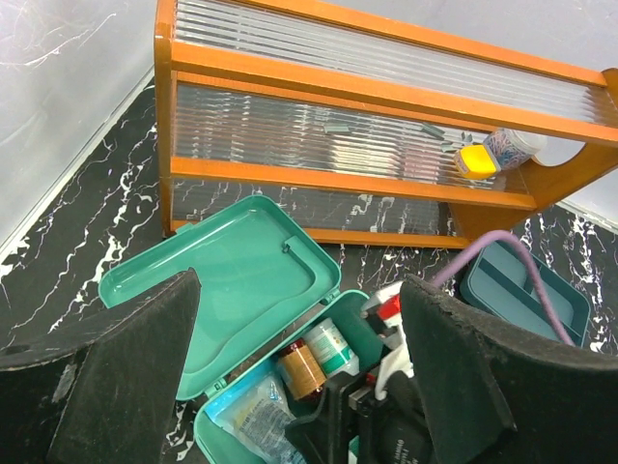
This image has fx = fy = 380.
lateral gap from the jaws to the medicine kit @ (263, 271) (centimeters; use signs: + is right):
-4.3
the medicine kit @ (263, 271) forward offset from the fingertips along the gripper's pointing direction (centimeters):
16.2
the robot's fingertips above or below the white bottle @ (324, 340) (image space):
above
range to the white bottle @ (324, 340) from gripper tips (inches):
12.8
